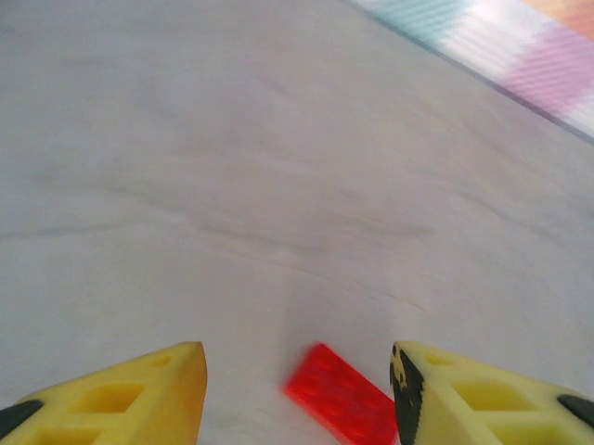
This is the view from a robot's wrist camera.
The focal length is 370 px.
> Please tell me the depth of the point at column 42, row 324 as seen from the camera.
Around 18.5 centimetres.
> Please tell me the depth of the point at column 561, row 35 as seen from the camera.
Around 38.5 centimetres.
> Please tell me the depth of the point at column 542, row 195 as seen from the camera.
Around 35.6 centimetres.
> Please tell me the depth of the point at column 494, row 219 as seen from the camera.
Around 31.9 centimetres.
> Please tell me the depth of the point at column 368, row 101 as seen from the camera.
Around 34.6 centimetres.
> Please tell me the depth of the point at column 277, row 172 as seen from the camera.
Around 27.4 centimetres.
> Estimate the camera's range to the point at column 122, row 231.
Around 22.0 centimetres.
